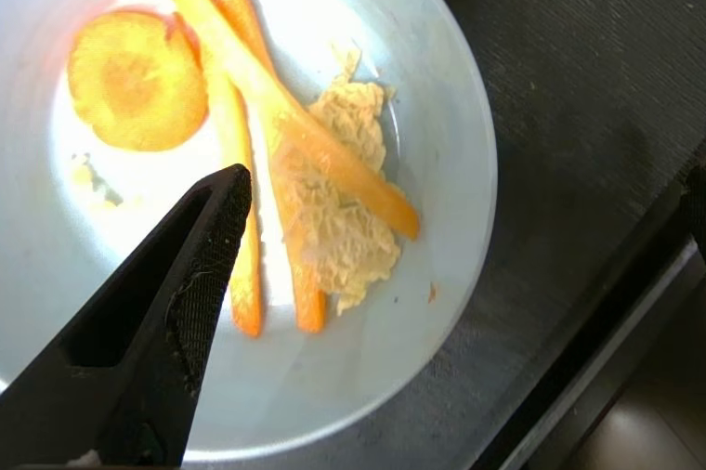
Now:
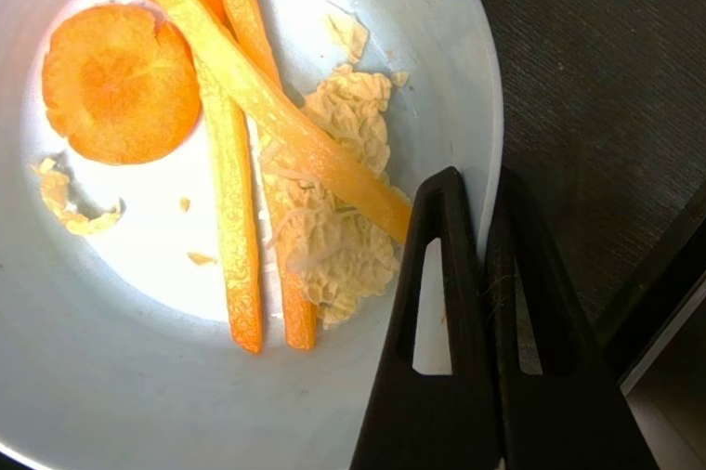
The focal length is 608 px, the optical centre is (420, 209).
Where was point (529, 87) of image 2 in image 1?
[504, 104]
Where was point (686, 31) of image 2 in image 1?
[645, 56]
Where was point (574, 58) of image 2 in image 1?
[545, 79]
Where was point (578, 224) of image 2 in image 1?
[548, 228]
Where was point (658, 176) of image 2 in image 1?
[620, 185]
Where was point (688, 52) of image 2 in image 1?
[647, 75]
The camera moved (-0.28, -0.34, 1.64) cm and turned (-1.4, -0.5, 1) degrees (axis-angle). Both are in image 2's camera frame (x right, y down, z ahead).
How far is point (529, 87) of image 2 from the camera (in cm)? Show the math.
In image 1: (504, 104)
Lens distortion: small
With the camera's turn undone = (504, 104) rotated by (1.4, 0.5, -1) degrees = (508, 87)
Shift in x = 508 - 529 = -21 px
Pixels from centre = 508 - 420 = 88 px
Depth = (focal length * move right - pixels from centre * move ahead) / shift = (608 * (-0.28) - 88 * 1.64) / (-21) = (-170.24 - 144.32) / (-21) = -314.56 / (-21) = 15.0 cm
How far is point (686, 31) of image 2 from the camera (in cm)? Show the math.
In image 1: (645, 56)
Lens distortion: small
With the camera's turn undone = (645, 56) rotated by (1.4, 0.5, -1) degrees = (650, 36)
Shift in x = 650 - 686 = -36 px
Pixels from centre = 650 - 420 = 230 px
Depth = (focal length * move right - pixels from centre * move ahead) / shift = (608 * (-0.28) - 230 * 1.64) / (-36) = (-170.24 - 377.2) / (-36) = -547.44 / (-36) = 15.2 cm
